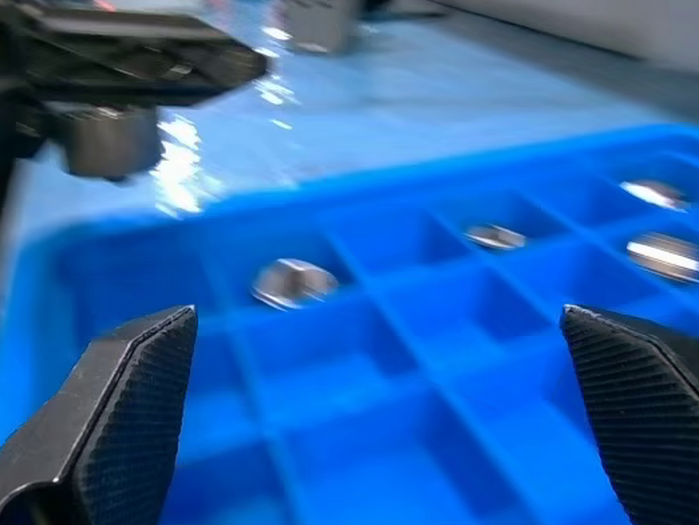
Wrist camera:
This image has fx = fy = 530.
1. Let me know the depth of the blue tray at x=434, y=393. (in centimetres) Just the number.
16.5
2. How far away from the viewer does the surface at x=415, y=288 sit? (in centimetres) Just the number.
21.0
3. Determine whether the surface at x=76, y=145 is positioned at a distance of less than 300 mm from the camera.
Yep
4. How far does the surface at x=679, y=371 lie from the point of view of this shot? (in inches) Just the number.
2.9
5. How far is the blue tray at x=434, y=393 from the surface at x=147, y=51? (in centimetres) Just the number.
14.1
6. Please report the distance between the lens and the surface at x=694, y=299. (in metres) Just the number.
0.208
